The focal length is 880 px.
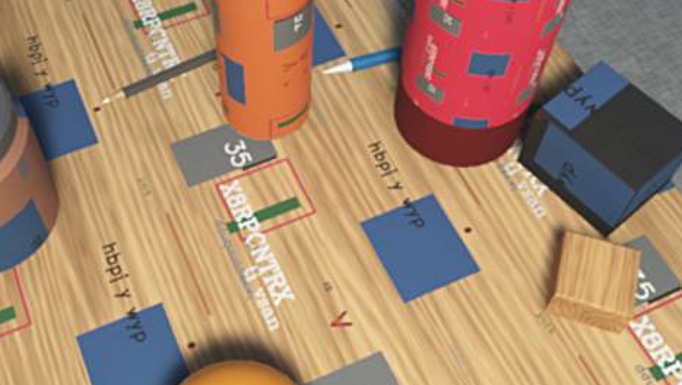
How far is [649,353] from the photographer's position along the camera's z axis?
1.515 feet

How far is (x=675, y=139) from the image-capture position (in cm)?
46.7

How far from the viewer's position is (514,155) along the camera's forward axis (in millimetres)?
519

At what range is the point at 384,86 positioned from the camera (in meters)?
0.54

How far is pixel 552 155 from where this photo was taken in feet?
1.59

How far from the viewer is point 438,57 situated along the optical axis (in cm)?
44.1

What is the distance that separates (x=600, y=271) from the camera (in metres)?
0.46

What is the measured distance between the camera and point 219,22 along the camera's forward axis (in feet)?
1.43
